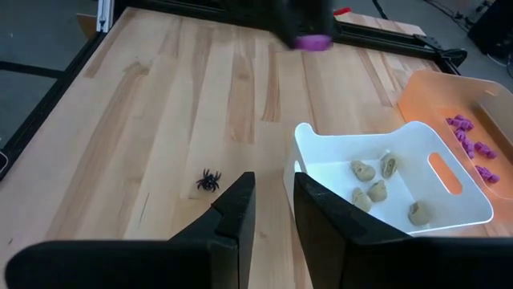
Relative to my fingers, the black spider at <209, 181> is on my left.
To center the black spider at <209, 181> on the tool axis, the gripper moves 67 mm to the left and 99 mm down.
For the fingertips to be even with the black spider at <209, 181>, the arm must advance 188 mm.
